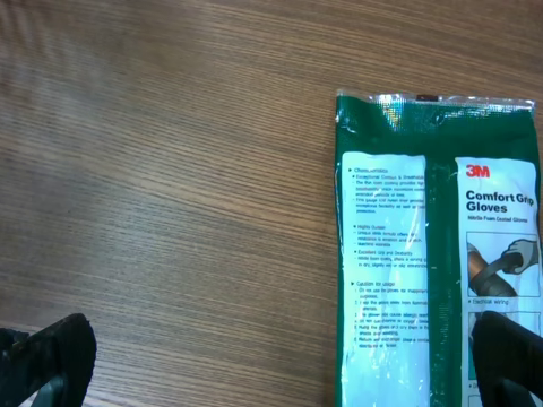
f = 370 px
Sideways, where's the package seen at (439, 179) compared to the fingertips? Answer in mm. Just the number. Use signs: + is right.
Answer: 96
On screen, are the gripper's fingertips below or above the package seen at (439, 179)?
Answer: Below
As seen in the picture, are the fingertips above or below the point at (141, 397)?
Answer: Above
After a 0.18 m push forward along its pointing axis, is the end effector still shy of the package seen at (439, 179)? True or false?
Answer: False
